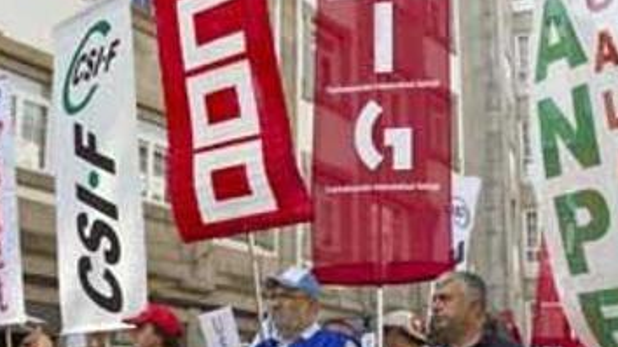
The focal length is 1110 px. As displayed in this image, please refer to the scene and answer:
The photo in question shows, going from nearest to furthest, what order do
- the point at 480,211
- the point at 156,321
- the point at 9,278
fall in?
the point at 156,321 → the point at 9,278 → the point at 480,211

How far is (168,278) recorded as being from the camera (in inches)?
682

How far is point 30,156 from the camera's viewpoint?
1590 cm

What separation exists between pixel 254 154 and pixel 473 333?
228 cm

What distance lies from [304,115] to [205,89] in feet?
49.5

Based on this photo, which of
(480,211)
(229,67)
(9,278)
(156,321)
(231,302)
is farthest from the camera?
(480,211)

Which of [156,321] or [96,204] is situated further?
[96,204]

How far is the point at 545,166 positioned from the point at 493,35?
25.2 meters

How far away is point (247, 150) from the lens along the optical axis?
255 inches

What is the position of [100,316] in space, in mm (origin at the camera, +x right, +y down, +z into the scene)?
(-1275, 874, 6724)

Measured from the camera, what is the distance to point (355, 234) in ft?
22.0

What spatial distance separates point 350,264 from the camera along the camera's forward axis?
6.65m

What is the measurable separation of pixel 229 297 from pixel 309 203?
12.5 metres

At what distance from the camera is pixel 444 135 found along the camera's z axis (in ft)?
22.5

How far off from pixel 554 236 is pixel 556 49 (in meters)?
1.16

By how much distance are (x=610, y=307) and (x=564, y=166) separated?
36.0 inches

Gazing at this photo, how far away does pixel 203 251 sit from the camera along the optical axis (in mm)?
18163

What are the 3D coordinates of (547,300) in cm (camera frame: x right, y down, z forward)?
(213, 114, 986)

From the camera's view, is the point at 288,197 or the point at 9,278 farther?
the point at 9,278

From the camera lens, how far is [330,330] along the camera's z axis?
5328mm

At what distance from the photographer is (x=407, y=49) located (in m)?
6.91

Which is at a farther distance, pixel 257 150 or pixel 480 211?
pixel 480 211

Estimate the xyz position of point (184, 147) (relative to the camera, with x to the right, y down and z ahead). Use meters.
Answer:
(-0.76, -0.16, 6.77)
